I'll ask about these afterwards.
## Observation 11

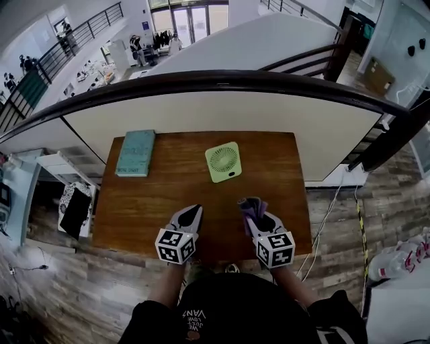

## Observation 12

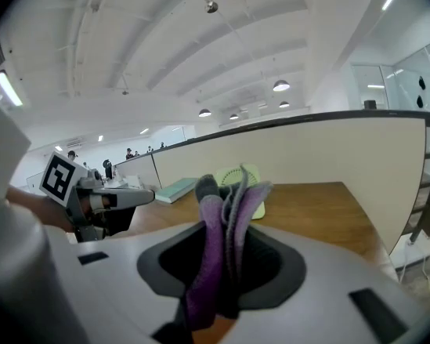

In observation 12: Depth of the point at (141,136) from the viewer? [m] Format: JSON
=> {"value_m": 4.86}
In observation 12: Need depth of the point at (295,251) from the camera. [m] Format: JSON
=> {"value_m": 0.05}
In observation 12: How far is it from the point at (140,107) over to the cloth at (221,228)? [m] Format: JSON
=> {"value_m": 4.93}
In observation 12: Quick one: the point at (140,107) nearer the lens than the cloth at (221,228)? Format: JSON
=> {"value": false}
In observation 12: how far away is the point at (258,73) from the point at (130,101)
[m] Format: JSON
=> {"value_m": 4.64}
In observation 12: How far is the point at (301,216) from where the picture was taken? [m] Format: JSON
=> {"value_m": 0.28}
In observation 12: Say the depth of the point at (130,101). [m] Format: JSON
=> {"value_m": 3.22}
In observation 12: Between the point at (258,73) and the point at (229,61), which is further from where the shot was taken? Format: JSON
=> {"value": "point at (258,73)"}
